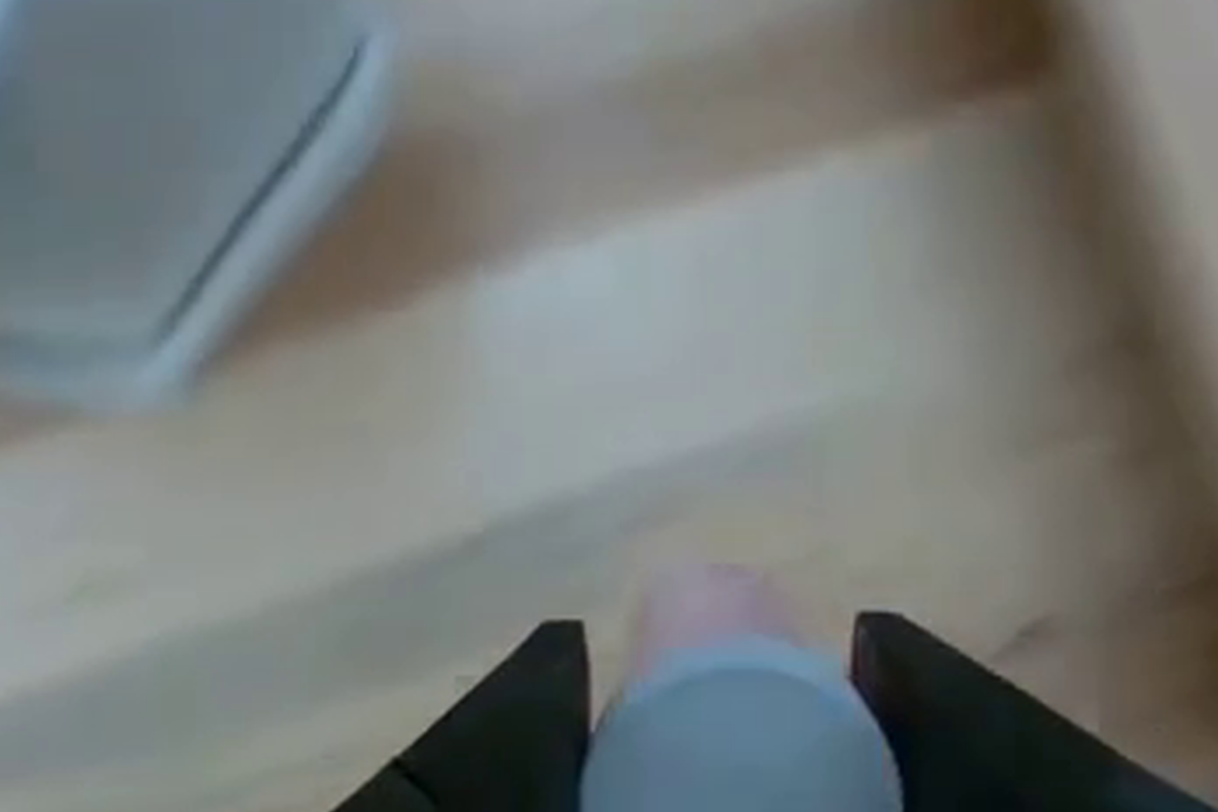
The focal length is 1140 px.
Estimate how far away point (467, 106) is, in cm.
21.0
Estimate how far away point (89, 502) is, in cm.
21.0
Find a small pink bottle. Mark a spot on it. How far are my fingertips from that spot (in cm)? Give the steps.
Where the fingertips would meet: at (712, 675), depth ≈ 11.0 cm
Small pink bottle: at (740, 796), depth ≈ 8.9 cm
Ahead = object depth - fingertip depth = 8.9 - 11.0 = -2.1 cm
Right of the fingertips ≈ 0.0 cm
Down from the fingertips ≈ 0.6 cm
Total distance = sqrt(ahead^2 + right^2 + down^2) = sqrt((-2.1)^2 + 0.0^2 + 0.6^2) = 2.2 cm
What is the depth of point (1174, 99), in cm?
16.9
